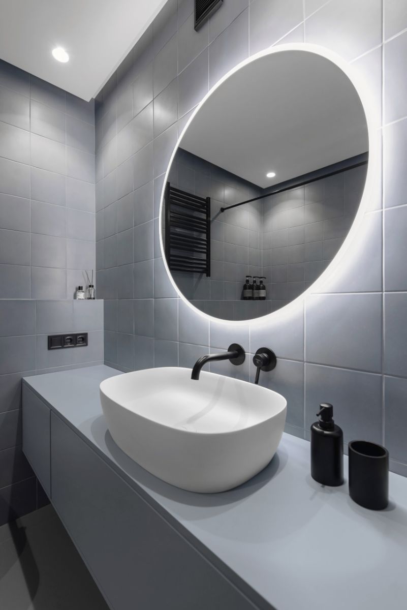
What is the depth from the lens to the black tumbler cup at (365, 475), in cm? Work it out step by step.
Edge pixels: (368, 441), (368, 509)
True span across the view ≈ 14.1 cm
Span in pixels = 509 − 441 = 68 px
Focal length ≈ 290 px
Depth = focal length × true span ÷ span in pixels = 290 × 14.1 ÷ 68 = 60.1 cm
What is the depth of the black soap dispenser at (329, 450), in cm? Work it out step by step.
Edge pixels: (326, 403), (327, 486)
True span across the view ≈ 19.5 cm
Span in pixels = √((327 − 326)² + (486 − 403)²) = 83 px
Depth = focal length × true span ÷ span in pixels = 290 × 19.5 ÷ 83 = 68.1 cm
